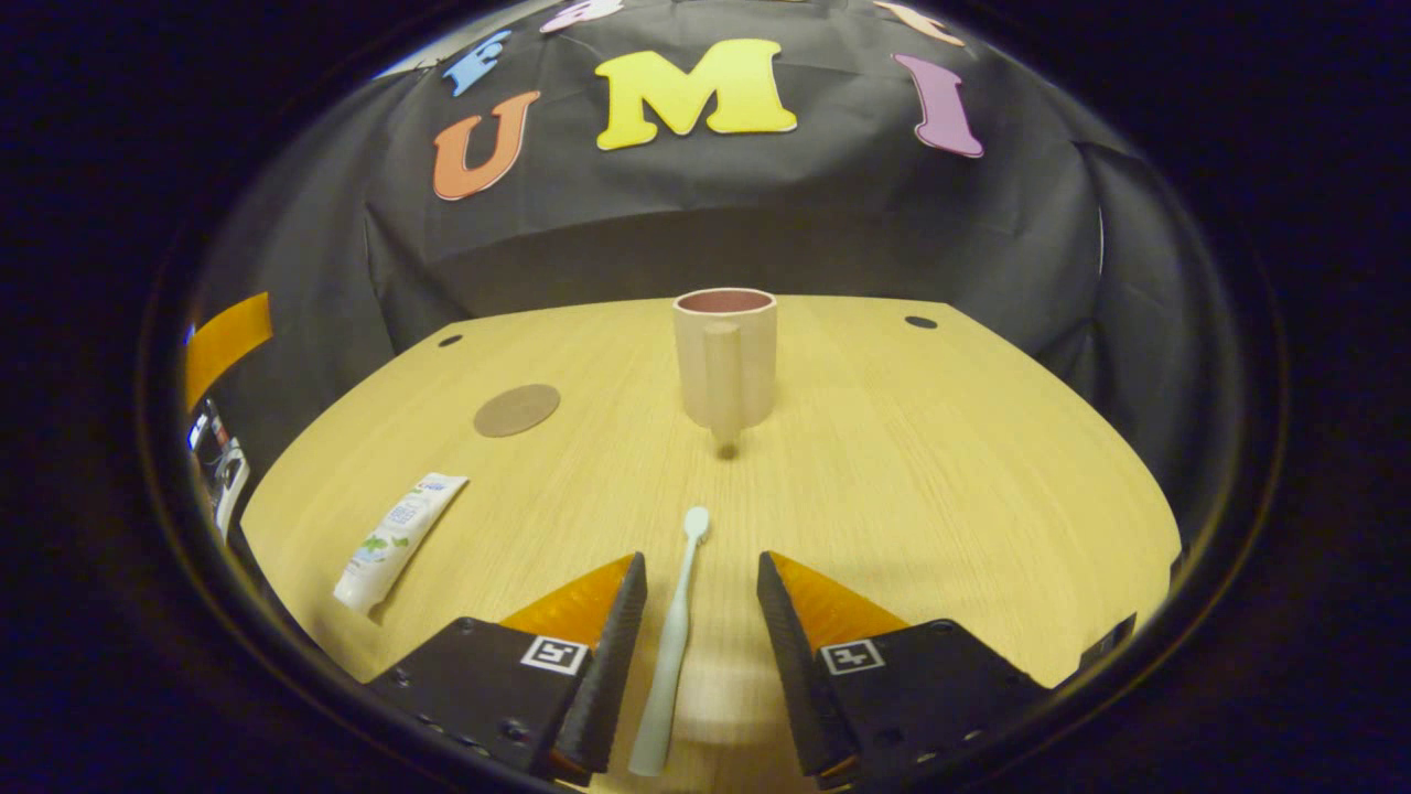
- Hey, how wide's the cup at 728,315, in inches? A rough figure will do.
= 3
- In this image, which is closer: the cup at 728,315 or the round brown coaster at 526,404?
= cup
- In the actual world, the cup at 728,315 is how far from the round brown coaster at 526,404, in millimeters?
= 228
